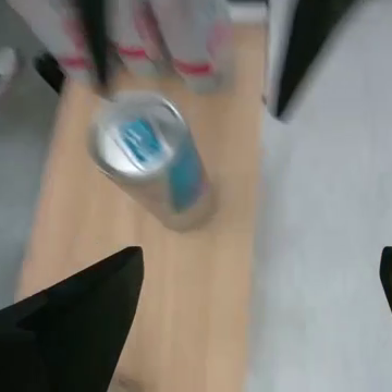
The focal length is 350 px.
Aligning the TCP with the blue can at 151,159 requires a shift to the left.
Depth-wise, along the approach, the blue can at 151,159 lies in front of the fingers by 8.2cm.
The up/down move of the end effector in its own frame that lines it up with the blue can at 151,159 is 1.2cm up.
